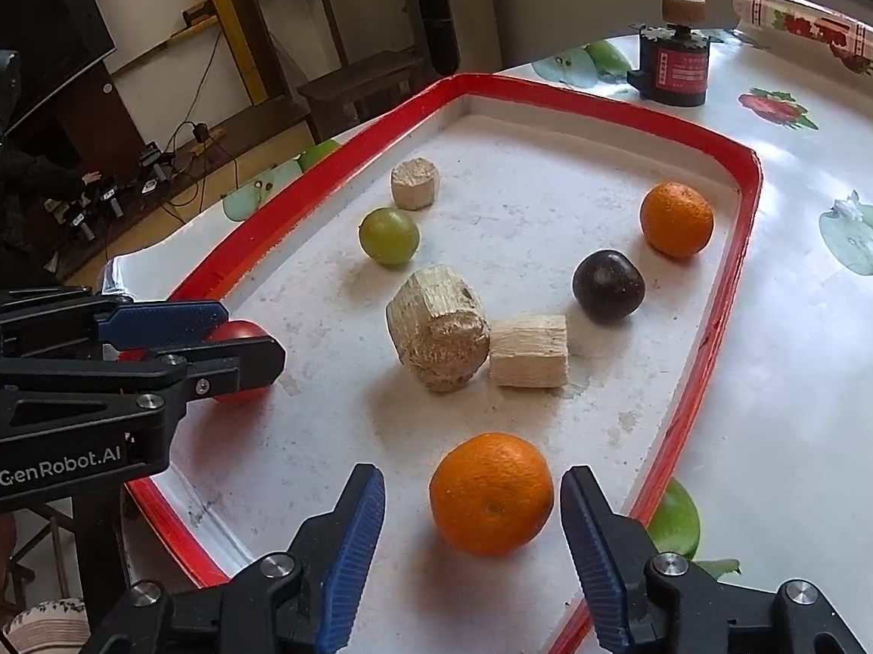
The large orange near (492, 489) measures 1.3 inches across.
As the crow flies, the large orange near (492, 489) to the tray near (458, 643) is 2.1 inches.
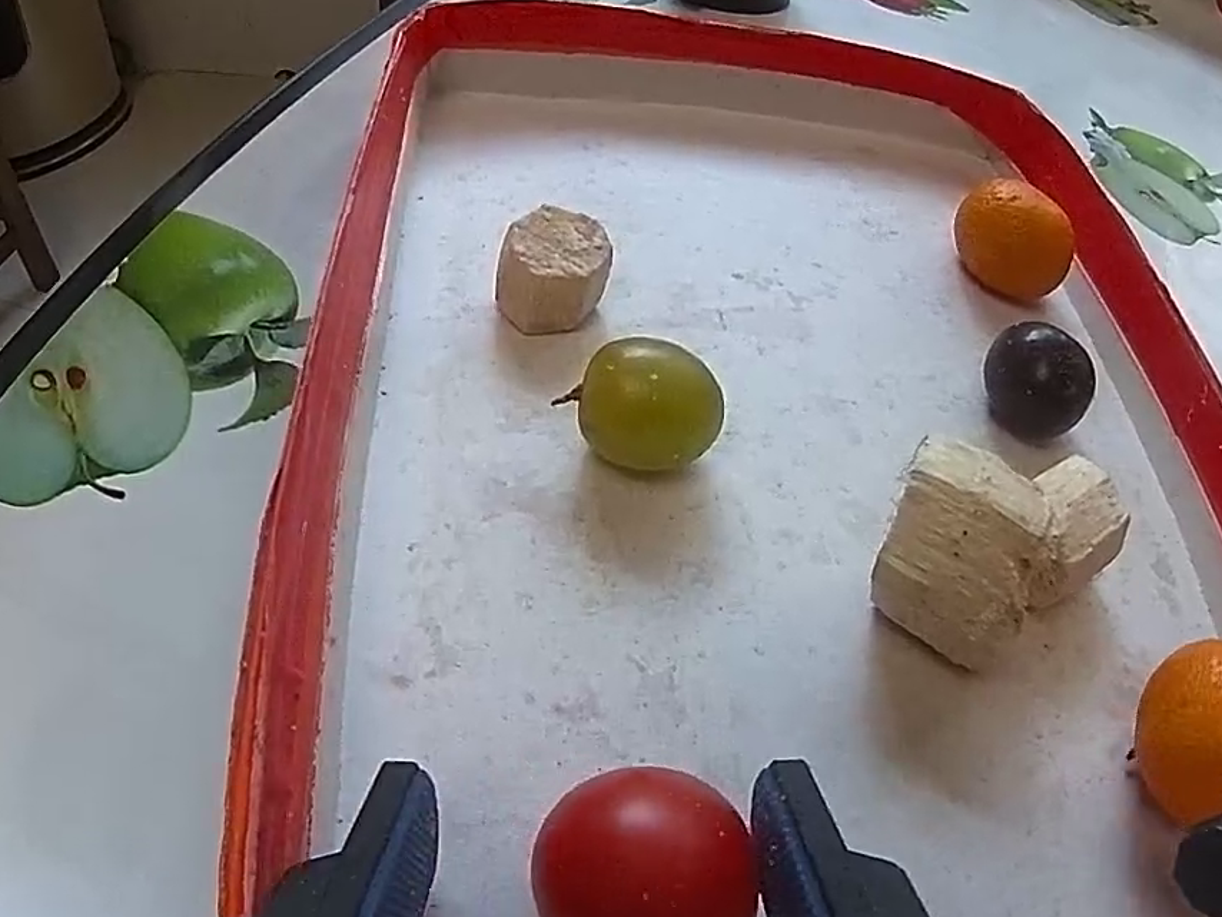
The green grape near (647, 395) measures 1.1 inches across.
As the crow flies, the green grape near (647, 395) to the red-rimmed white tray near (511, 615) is 1.8 inches.
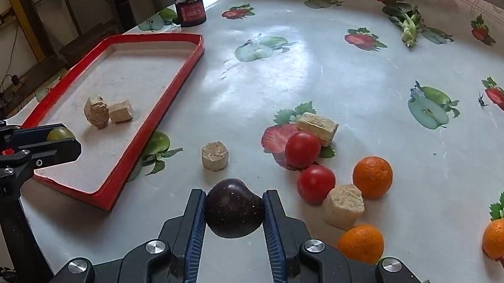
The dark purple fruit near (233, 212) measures 1.1 inches across.
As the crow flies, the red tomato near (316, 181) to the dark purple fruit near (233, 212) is 4.2 inches.
